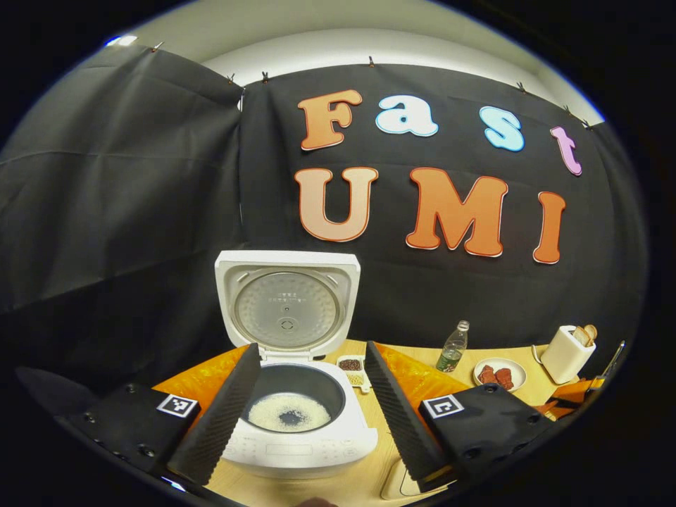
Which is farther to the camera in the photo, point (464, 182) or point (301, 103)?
point (301, 103)

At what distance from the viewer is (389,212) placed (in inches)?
30.13

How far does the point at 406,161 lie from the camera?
2.319ft

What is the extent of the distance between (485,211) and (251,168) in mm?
1036

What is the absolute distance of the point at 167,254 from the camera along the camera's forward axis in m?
0.61

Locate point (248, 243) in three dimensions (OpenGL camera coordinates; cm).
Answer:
(-45.1, 6.0, -106.8)

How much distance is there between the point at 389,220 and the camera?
2.524ft

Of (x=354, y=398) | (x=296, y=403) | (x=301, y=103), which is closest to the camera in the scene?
(x=354, y=398)

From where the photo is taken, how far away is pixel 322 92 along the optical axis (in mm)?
770

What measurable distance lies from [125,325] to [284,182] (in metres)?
0.90

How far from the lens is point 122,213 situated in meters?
0.40

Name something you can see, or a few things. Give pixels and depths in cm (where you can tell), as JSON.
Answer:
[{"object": "small divided dish", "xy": [354, 370], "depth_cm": 59.0}, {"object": "white rice cooker", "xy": [297, 440]}]

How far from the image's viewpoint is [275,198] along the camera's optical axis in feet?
3.20

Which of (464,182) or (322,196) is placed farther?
(322,196)

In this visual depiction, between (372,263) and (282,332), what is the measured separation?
19.41 inches

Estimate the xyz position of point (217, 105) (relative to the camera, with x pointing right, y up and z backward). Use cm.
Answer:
(-55.8, 83.7, -76.1)

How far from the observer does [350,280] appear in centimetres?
35.9

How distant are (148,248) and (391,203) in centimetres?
83.0
